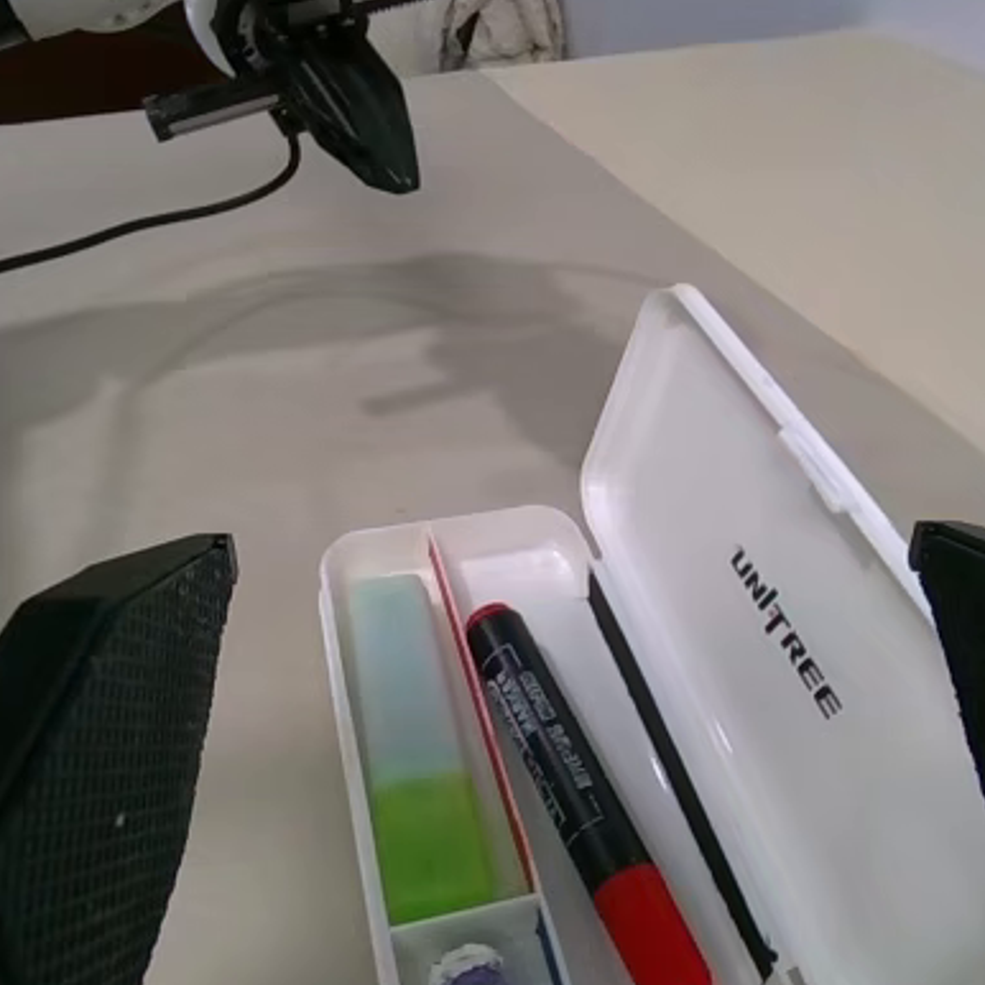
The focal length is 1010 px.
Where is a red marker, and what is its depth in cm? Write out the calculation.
Position in the image: (641, 914)
Endpoints: (559, 828), (616, 799)
Span in the image = √((616 - 559)² + (828 - 799)²) = 64 px
Actual span ≈ 1.6 cm
Distance from the camera = focal length × actual span / span in the image = 1010 × 1.6 / 64 = 25.2 cm
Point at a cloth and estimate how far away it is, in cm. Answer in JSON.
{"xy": [509, 21], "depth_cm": 137.2}
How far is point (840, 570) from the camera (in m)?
0.231
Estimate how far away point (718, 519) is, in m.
0.279
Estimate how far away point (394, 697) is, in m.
0.293
